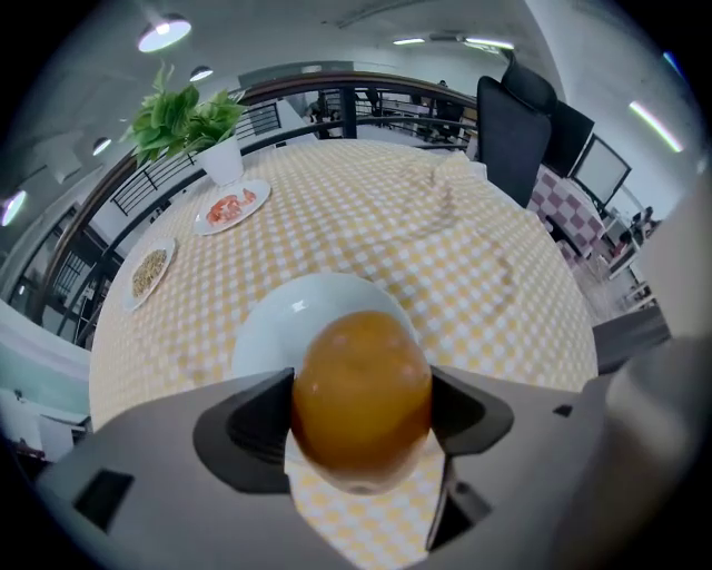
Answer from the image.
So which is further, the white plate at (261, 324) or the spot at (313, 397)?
The white plate at (261, 324)
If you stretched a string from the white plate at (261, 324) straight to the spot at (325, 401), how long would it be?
10.3 centimeters
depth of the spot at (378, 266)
17.4 centimeters
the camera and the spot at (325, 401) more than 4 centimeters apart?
Yes
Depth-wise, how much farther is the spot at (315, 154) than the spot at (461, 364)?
23.1 centimeters
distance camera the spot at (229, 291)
16.4 centimeters
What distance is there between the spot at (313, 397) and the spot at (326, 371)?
1.6 centimeters
